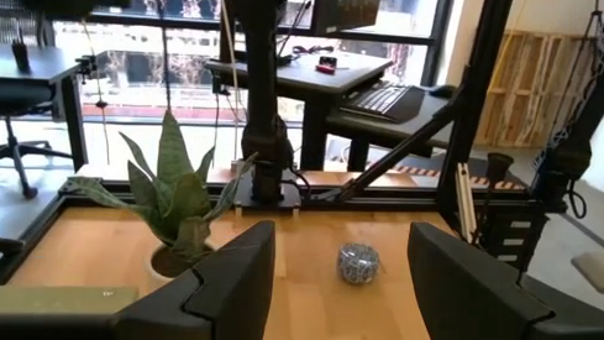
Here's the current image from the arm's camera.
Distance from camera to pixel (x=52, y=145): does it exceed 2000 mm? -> Yes.
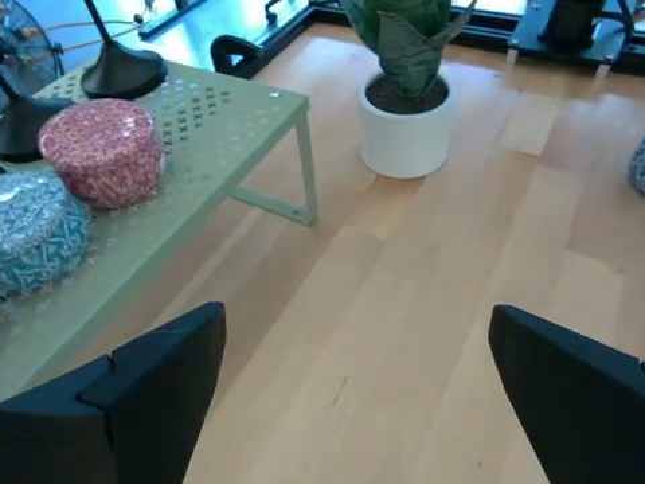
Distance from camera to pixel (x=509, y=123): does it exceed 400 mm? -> Yes.
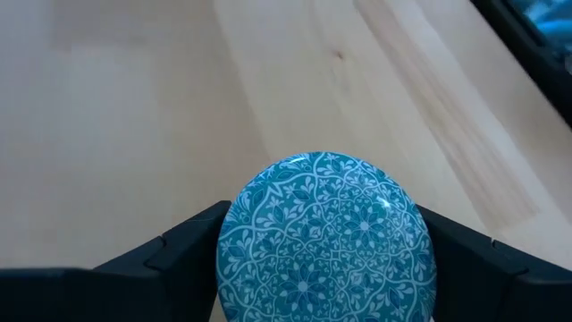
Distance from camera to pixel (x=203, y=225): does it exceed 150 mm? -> No.
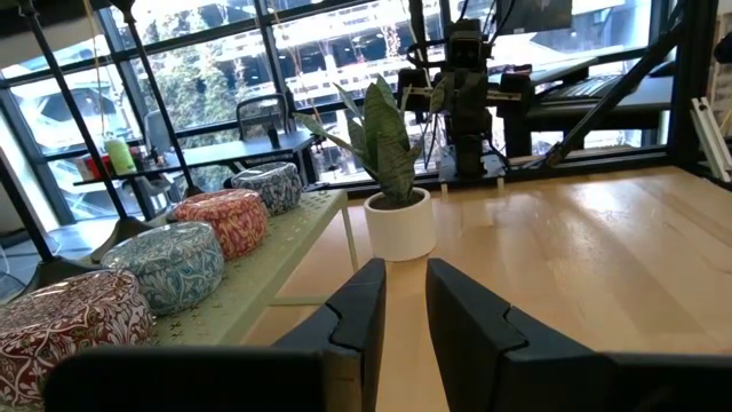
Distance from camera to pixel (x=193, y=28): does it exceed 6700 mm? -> No.
